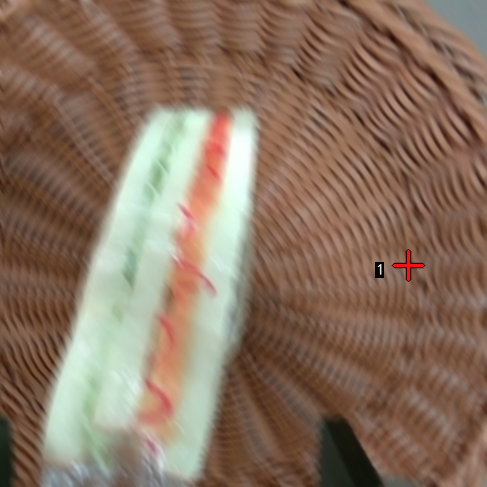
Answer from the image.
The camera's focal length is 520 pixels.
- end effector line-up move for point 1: Right 10.9 centimeters, up 3.4 centimeters
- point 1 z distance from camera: 25.2 centimeters
